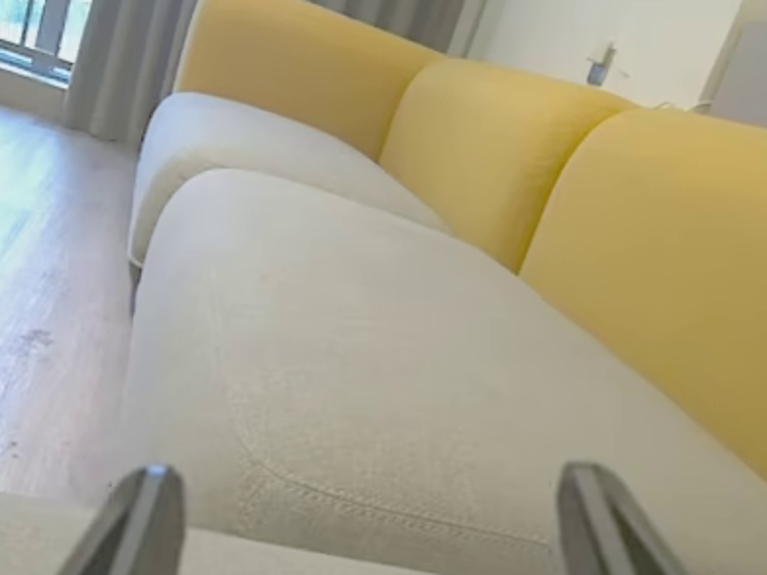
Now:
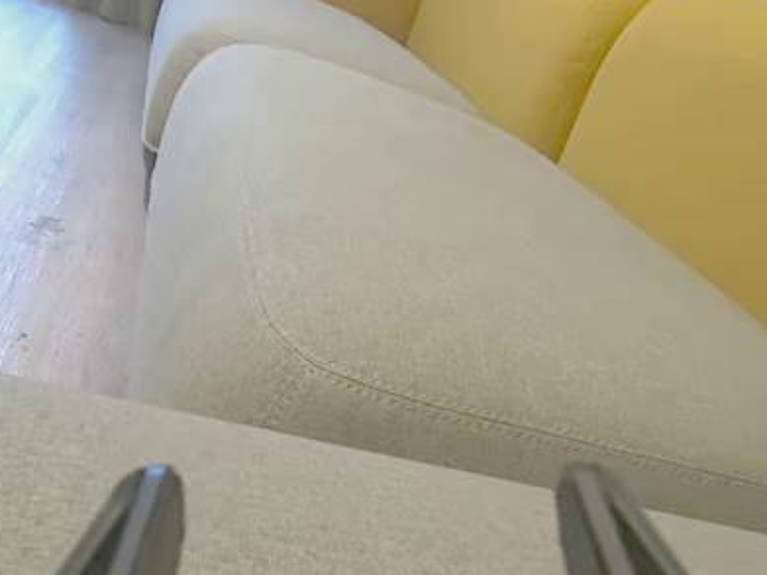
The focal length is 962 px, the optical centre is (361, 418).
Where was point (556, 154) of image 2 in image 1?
[516, 266]
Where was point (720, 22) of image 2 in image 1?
[661, 144]
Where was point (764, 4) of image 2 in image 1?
[698, 128]
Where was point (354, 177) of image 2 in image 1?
[317, 299]
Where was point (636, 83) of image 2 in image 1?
[587, 199]
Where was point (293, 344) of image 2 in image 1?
[256, 456]
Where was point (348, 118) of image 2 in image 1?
[316, 241]
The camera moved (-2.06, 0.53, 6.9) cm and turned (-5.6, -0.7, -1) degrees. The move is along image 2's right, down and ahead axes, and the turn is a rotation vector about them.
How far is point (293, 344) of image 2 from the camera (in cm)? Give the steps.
In image 1: (256, 456)
Lens distortion: small
Corrected for the turn = (256, 456) rotated by (5.6, 0.7, 1) degrees = (268, 360)
Disparity in x = 268 − 293 = -25 px
Pixels from centre = 268 − 361 = -93 px
Depth = (focal length × move right − pixels from centre × move ahead) / disparity = (962 × (-2.06) − (-93) × 6.9) / (-25) = (-1981.72 − (-641.7)) / (-25) = -1340.02 / (-25) = 53.6 cm
